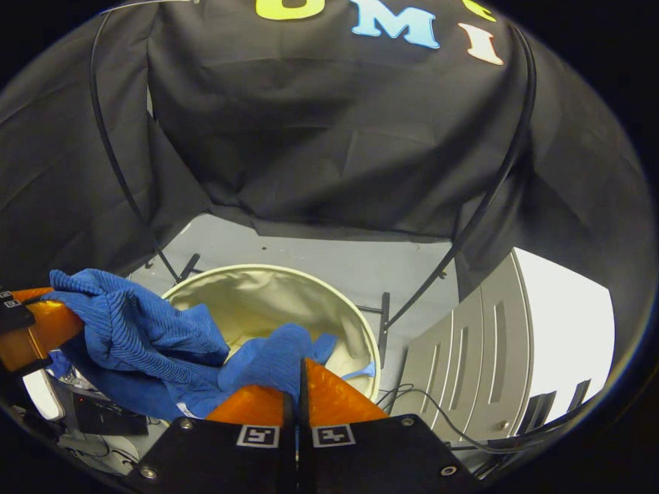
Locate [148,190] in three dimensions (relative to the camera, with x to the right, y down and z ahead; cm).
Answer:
(-71.4, -27.0, 74.0)

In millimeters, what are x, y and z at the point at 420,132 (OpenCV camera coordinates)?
(346, -467, 736)

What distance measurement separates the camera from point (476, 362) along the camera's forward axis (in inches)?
12.93

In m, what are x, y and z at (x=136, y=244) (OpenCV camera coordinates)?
(-0.811, -0.019, 0.775)

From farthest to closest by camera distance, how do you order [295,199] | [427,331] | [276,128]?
1. [295,199]
2. [276,128]
3. [427,331]

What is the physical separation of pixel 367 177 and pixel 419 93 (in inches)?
16.86

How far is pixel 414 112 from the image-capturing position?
68.2cm

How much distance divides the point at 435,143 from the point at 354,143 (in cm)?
31.2

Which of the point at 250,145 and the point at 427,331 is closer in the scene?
the point at 427,331

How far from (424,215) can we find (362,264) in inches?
14.64

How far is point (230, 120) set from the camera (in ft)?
2.326

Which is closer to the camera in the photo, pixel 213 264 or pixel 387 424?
pixel 387 424

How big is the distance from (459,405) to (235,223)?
3.537 feet

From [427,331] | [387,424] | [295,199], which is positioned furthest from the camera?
[295,199]

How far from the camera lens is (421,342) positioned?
1.975ft

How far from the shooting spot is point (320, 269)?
92.9 cm

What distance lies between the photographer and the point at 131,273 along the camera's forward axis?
788 millimetres

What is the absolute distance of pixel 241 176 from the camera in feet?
2.929

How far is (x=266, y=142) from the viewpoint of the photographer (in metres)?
0.779

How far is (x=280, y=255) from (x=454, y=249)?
0.677 metres

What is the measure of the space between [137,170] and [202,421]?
1010mm

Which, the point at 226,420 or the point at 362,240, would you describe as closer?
the point at 226,420

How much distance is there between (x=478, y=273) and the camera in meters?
0.923
